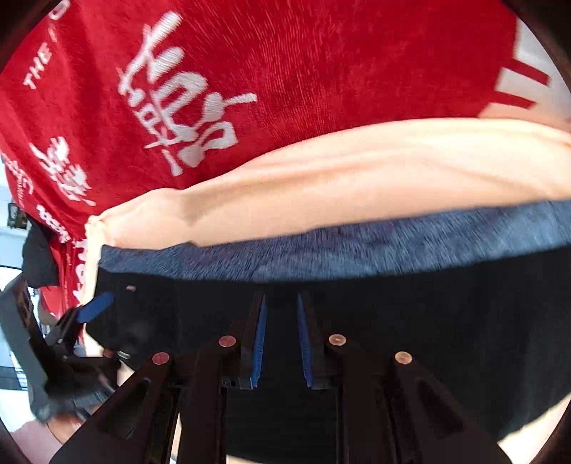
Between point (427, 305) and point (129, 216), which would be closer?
point (427, 305)

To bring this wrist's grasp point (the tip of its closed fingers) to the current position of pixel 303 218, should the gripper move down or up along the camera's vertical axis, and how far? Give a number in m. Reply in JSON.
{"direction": "up", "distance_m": 0.058}

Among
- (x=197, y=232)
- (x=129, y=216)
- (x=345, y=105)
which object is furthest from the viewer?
(x=129, y=216)

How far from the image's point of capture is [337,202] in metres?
0.168

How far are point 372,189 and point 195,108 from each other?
6.09 inches

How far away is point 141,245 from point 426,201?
1.226 ft

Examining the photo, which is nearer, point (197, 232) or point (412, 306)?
point (412, 306)

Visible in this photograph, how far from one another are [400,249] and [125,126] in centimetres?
29.0

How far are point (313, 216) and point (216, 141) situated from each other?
0.111 m

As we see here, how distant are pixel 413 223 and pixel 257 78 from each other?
15.0 cm

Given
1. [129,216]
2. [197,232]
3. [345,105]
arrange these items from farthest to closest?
[129,216], [197,232], [345,105]

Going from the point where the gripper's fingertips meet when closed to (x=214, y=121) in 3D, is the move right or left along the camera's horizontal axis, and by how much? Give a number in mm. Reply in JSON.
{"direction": "left", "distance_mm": 57}

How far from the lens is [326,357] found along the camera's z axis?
0.244 ft

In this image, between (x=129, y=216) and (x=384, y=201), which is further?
(x=129, y=216)

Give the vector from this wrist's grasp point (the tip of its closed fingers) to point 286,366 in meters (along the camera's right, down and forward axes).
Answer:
(0.002, 0.049, 0.010)

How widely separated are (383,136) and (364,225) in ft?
0.250

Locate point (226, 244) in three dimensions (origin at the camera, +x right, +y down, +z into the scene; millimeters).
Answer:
(-53, 0, 208)

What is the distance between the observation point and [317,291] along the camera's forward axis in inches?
5.80

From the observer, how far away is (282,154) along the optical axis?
7.19 inches

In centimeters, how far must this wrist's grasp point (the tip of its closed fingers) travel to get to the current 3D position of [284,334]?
3.2

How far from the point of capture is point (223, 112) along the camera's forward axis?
0.488 ft

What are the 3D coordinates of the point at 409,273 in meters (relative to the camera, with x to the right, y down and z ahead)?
(0.084, 0.019, 0.126)

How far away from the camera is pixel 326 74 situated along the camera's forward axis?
0.366ft

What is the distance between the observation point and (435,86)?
0.318ft

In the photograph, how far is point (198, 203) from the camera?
246 mm

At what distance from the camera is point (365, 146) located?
0.511 ft

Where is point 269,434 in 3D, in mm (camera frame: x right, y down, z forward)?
(-8, 142, 119)
